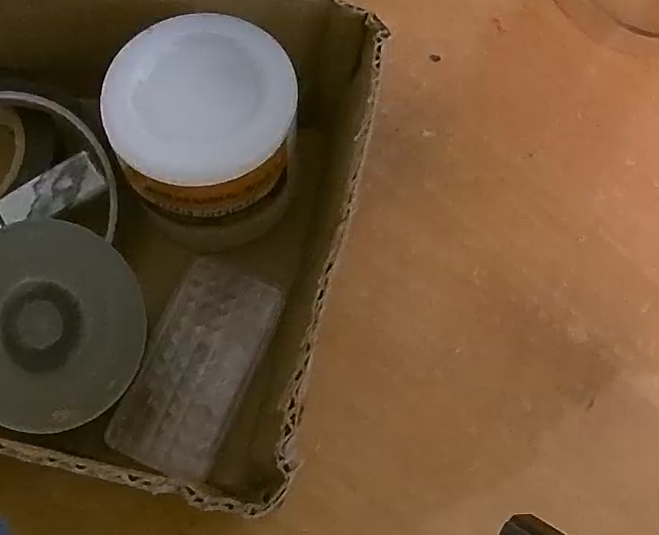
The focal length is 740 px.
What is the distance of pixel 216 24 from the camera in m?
0.20

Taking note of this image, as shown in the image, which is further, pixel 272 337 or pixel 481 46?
pixel 481 46

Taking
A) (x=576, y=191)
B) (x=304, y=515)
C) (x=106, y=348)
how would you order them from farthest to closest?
(x=576, y=191), (x=304, y=515), (x=106, y=348)

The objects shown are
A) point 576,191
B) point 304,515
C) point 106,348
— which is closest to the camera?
point 106,348

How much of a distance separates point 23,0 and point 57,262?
8.7 centimetres

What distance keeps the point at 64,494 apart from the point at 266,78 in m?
0.14

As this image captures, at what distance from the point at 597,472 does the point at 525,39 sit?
0.570 ft

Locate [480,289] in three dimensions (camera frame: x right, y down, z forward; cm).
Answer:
(5.3, 0.7, 25.5)

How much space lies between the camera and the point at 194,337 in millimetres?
231

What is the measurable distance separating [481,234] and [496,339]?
38 millimetres

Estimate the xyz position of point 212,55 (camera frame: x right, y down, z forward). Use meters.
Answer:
(-0.031, -0.059, 0.200)

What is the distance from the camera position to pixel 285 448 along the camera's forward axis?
0.502 ft

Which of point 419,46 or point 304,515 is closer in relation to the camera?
point 304,515

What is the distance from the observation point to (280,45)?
0.694 feet

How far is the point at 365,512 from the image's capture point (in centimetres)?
22.7

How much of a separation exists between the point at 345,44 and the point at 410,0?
10.5 centimetres

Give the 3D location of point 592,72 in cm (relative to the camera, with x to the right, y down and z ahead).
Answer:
(11.0, -8.2, 29.2)

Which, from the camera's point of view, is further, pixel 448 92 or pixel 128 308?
pixel 448 92

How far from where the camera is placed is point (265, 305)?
0.24 meters

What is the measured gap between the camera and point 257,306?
0.776 feet

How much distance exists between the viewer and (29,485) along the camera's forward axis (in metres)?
0.22

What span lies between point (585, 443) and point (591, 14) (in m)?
0.17

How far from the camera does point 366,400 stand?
0.24m
